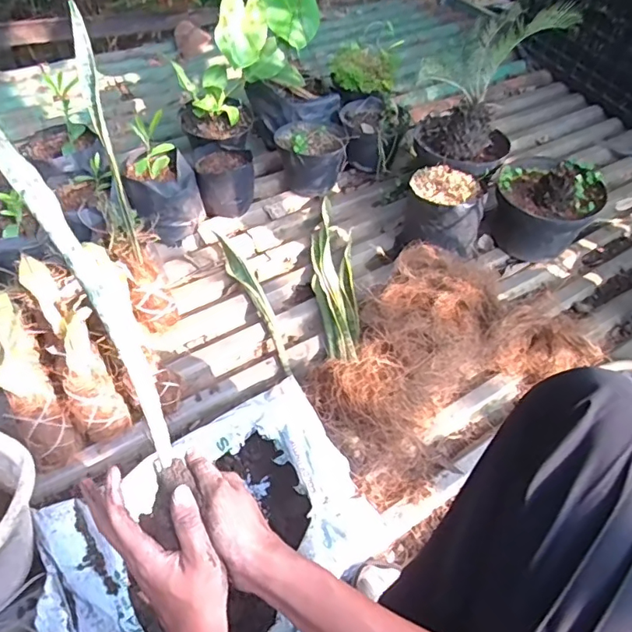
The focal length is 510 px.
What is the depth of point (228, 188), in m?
1.109
